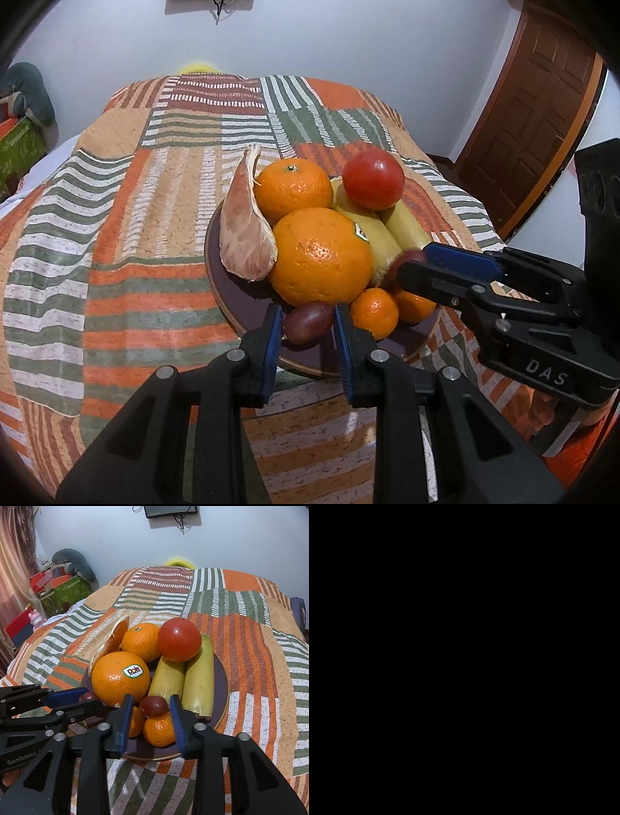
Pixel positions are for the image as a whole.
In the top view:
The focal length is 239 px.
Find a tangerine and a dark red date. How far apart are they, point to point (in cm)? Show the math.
Tangerine: pixel (293, 190), depth ≈ 16.5 cm
Dark red date: pixel (307, 321), depth ≈ 11.1 cm
Offset in the image plane ≈ 7.7 cm
Depth offset = 16.5 − 11.1 = 5.4 cm
Distance = √(offset in the image plane² + depth offset²) = √(7.7² + 5.4²) = 9.4 cm
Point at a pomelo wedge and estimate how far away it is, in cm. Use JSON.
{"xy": [246, 232], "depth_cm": 13.4}
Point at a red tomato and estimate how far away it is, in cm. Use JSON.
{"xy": [372, 178], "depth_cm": 16.3}
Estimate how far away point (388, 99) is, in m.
1.283
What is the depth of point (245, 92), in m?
0.377
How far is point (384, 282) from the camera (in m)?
0.156
